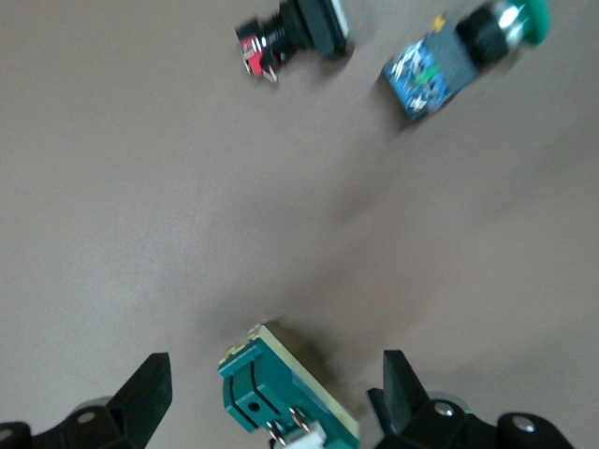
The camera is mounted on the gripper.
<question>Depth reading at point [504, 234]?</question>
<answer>9.4 in.</answer>
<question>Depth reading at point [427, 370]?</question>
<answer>10.9 in.</answer>
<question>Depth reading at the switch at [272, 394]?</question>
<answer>9.7 in.</answer>
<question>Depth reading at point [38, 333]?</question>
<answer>12.4 in.</answer>
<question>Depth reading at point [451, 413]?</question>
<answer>4.0 in.</answer>
